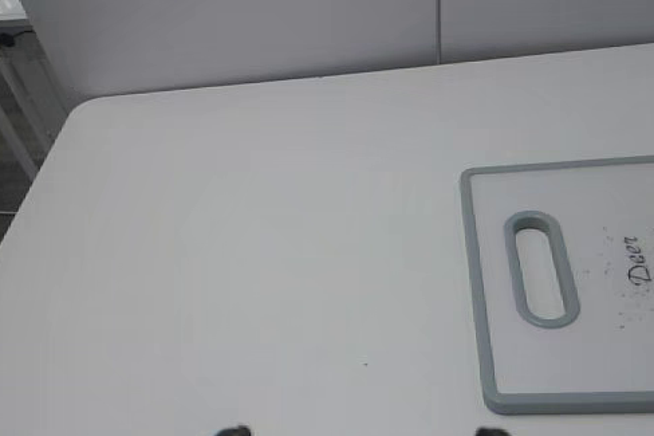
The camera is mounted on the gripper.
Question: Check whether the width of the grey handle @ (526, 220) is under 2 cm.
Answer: no

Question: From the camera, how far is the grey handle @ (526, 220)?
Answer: I'd say 49.3 cm.

